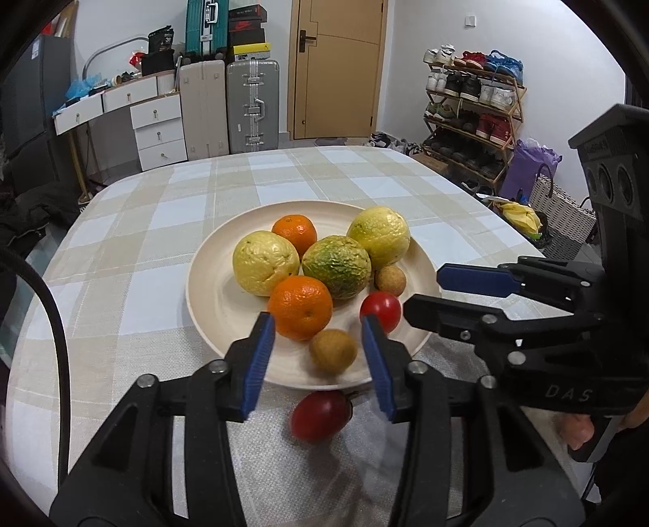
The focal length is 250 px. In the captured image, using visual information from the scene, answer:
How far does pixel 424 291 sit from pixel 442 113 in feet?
7.027

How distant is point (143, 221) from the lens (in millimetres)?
262

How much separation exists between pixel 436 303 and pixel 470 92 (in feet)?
6.228

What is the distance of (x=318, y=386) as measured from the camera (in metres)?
0.117

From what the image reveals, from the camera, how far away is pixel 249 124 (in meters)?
1.683

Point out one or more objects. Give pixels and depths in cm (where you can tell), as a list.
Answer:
- shoe rack (470, 106)
- cream plate (211, 292): 17.9 cm
- red tomato (380, 310)
- woven basket (564, 214)

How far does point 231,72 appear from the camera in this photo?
4.504ft

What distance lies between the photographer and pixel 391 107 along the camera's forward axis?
270.2 centimetres

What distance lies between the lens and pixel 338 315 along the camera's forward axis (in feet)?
0.588

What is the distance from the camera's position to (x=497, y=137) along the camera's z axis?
110.7cm

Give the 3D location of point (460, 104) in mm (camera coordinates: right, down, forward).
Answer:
(1090, -1150, 1419)

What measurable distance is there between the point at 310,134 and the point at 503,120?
2196 mm

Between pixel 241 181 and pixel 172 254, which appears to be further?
pixel 241 181

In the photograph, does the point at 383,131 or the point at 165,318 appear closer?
the point at 165,318

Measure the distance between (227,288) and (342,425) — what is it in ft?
0.438

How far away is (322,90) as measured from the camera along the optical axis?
2433 millimetres

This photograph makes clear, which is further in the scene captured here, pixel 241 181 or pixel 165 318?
pixel 241 181

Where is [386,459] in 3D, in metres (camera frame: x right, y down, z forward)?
(0.039, 0.117, 0.102)
